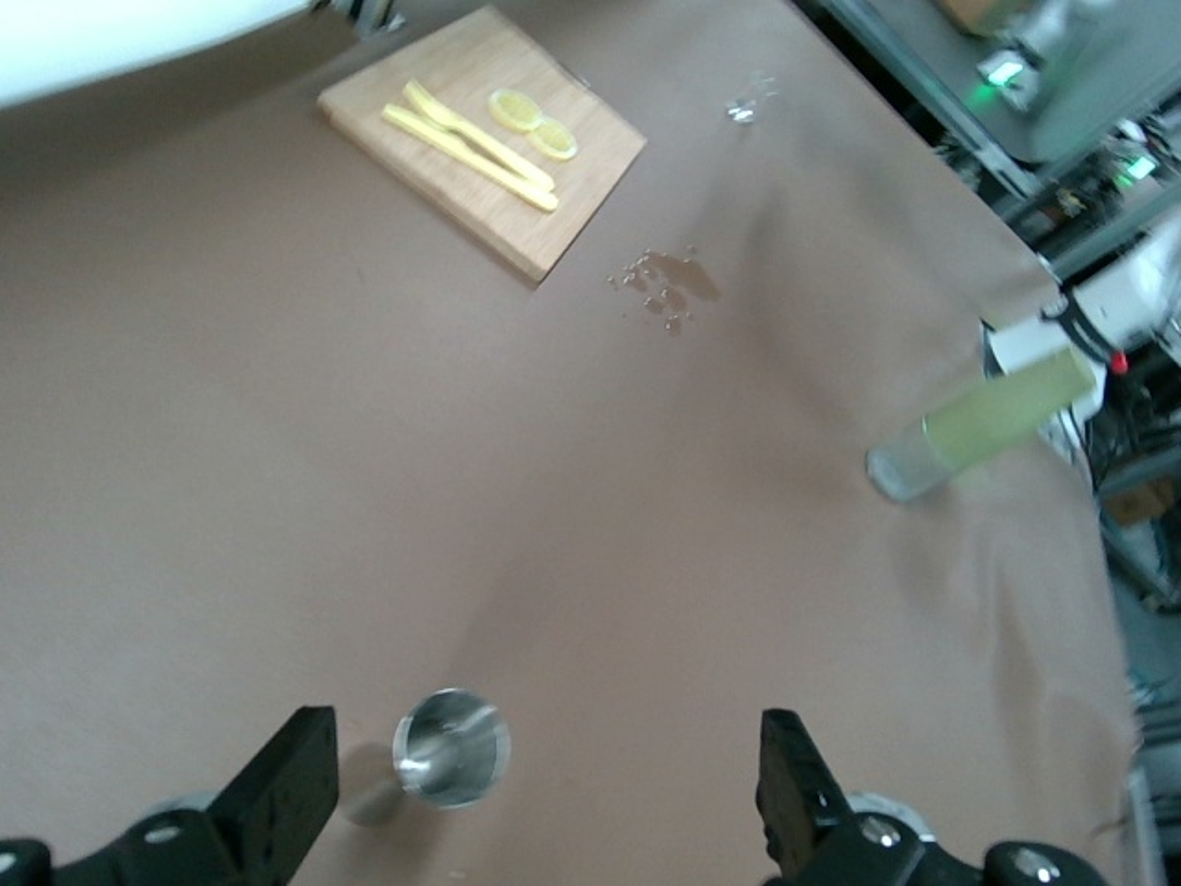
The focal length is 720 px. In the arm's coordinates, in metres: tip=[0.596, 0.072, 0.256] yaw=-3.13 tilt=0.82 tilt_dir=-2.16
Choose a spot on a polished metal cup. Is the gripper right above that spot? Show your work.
Polished metal cup: at (453, 739)
Where the gripper would land: (309, 818)
Gap right in the picture ≈ 0.040 m
Gap up in the picture ≈ 0.028 m
Picture right, in the arm's axes = (cos(yaw), sin(yaw)) = (cos(-3.13), sin(-3.13)) = (-1.000, -0.012)
Picture up, in the arm's axes = (-sin(yaw), cos(yaw)) = (0.012, -1.000)
Move = gap right × picture right + gap up × picture up = 0.040 × (-1.000, -0.012) + 0.028 × (0.012, -1.000) = (-0.040, -0.028) m
Goal = tip + move = (0.596, 0.072) + (-0.040, -0.028) = (0.556, 0.044) m
Length of the move = √((-0.040)² + (-0.028)²) = 0.049 m
Lined up (within 0.02 m)? 0.049 ≥ 0.02, so no
